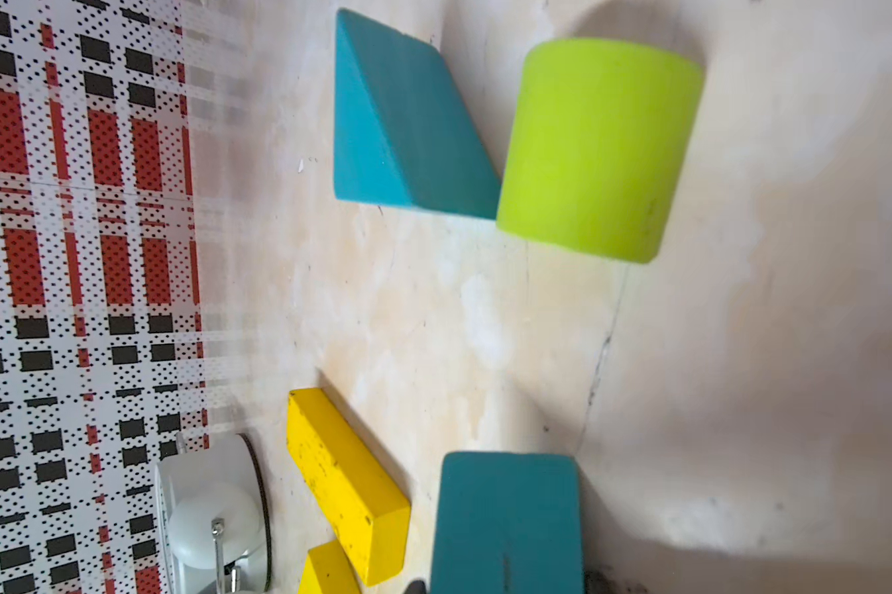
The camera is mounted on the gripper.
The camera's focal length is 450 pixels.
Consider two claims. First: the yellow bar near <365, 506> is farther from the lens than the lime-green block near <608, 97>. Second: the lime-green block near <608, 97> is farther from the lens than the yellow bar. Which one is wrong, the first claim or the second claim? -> the second claim
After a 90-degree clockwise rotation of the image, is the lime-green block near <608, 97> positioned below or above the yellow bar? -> below
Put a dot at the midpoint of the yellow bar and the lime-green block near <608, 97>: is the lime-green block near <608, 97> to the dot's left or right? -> right
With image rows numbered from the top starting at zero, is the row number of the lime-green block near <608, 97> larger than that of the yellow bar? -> no
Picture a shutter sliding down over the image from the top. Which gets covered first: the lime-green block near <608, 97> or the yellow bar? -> the lime-green block
